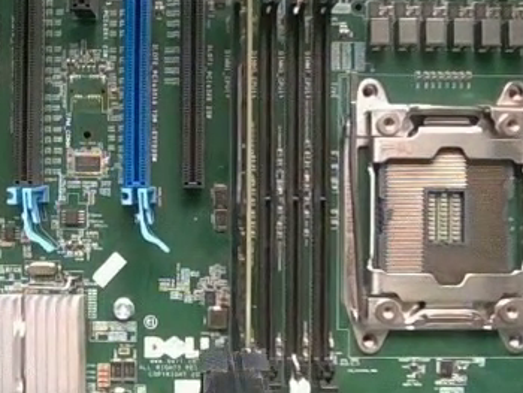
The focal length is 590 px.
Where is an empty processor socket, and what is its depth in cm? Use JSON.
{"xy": [450, 209], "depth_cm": 22.2}
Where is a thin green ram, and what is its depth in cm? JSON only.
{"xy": [250, 178], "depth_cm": 22.0}
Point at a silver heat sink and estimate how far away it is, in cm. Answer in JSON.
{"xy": [21, 350], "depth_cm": 21.5}
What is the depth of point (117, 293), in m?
0.224
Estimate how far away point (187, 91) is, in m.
0.217
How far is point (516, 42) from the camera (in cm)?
21.9
